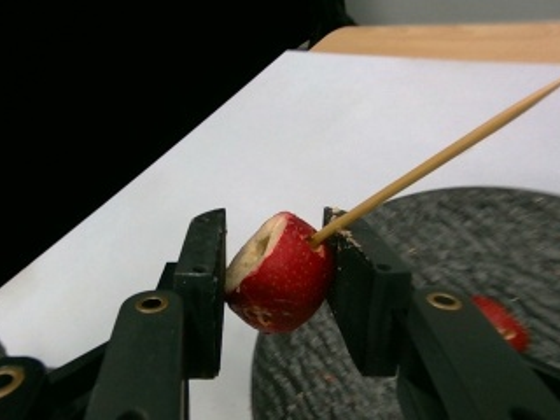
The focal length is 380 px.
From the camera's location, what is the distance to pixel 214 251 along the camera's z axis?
0.263 ft

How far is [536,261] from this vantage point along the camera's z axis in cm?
20.3

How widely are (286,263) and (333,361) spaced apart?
0.468 ft

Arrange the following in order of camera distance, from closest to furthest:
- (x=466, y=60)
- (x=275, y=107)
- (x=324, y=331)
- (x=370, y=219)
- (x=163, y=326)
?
(x=163, y=326) < (x=324, y=331) < (x=370, y=219) < (x=466, y=60) < (x=275, y=107)

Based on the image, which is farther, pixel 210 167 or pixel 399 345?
pixel 210 167

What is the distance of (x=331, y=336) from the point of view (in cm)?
21.8

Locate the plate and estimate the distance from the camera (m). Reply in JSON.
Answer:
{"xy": [508, 237], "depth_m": 0.216}

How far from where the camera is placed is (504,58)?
35.7 cm

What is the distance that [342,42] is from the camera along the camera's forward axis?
510mm

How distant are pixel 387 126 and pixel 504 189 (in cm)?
13.9

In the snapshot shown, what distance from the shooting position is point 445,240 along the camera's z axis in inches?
9.05

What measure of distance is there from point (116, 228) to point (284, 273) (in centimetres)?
37.6

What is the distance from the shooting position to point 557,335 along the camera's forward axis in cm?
18.0

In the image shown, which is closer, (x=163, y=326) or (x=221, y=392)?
(x=163, y=326)

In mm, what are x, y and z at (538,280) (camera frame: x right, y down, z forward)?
(127, 35, 198)

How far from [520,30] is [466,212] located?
0.260 m

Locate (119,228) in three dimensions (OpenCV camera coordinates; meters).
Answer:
(-0.180, 0.021, 0.412)

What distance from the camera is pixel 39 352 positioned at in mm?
323
